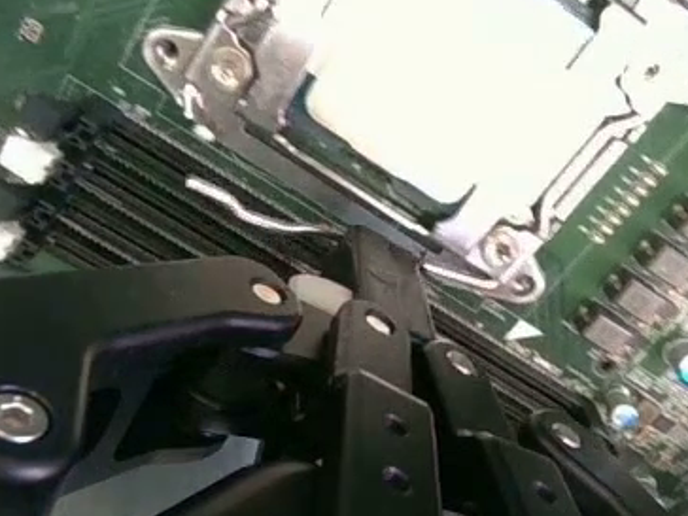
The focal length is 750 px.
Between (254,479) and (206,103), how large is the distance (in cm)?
9.7

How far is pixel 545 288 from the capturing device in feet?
0.588

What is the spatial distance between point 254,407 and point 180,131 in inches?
2.99

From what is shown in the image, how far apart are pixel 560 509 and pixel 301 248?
96 mm

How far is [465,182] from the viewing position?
16.1cm

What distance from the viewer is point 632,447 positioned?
0.199 meters

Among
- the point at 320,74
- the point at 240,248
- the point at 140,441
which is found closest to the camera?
the point at 140,441

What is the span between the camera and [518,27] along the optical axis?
0.148 meters

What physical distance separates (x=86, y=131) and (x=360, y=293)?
65 mm

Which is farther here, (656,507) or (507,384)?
(507,384)

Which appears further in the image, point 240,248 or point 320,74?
point 240,248

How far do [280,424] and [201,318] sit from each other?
0.024 meters

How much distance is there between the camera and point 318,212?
6.70 inches

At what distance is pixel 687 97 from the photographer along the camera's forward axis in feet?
0.524

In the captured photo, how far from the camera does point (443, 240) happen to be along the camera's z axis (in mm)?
167

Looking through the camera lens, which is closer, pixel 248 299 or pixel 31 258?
pixel 248 299

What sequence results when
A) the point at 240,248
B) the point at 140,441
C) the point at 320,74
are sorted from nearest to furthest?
the point at 140,441 < the point at 320,74 < the point at 240,248

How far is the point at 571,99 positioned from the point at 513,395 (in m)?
0.075

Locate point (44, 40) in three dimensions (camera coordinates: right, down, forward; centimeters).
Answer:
(-6.2, -4.5, 15.6)

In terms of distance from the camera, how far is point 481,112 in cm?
15.5

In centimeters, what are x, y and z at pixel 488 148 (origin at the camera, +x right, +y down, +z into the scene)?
(3.0, -2.3, 15.8)

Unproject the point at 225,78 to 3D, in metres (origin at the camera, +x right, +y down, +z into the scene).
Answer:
(-0.024, -0.036, 0.154)

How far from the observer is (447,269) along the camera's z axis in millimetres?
176
